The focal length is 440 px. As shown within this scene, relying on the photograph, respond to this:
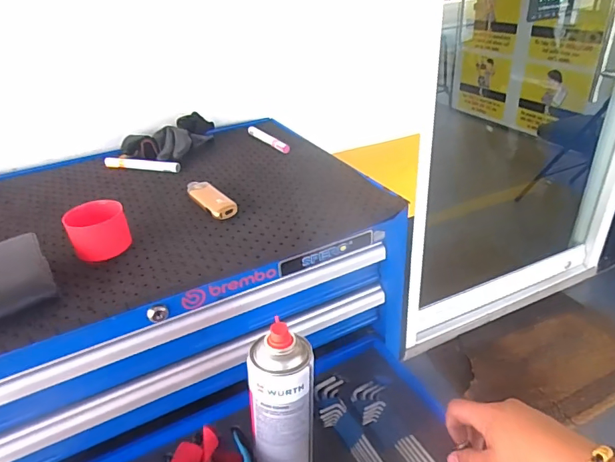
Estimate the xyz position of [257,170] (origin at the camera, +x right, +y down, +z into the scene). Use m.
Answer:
(-0.080, -0.098, 0.711)

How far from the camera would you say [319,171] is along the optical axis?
687 mm

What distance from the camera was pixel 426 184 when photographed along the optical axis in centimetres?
121.3

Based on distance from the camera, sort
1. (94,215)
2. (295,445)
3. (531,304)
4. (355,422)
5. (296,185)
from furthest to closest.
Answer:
(531,304), (296,185), (355,422), (94,215), (295,445)

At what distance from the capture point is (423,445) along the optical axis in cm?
55.6

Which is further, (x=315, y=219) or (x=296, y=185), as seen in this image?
(x=296, y=185)

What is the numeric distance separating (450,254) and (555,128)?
2.675ft

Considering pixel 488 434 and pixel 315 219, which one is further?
pixel 315 219

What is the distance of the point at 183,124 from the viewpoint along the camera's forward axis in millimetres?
803

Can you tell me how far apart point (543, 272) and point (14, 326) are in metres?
1.818

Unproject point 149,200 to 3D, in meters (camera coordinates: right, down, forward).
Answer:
(-0.228, -0.044, 0.634)

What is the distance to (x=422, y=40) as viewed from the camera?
107.7 cm

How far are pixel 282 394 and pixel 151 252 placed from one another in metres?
0.233

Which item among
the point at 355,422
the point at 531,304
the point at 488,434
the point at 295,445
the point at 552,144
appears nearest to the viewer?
the point at 488,434

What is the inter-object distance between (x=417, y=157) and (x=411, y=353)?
27.70 inches

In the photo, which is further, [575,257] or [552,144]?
[552,144]

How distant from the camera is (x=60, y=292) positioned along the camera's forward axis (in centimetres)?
45.6

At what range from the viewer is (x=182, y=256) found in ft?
1.689

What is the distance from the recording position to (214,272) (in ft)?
1.602

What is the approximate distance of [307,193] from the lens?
2.079 ft

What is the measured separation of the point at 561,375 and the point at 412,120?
3.241 ft

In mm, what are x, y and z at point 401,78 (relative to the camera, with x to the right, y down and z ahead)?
(246, -399, 1153)

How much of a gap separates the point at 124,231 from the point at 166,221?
6.5cm
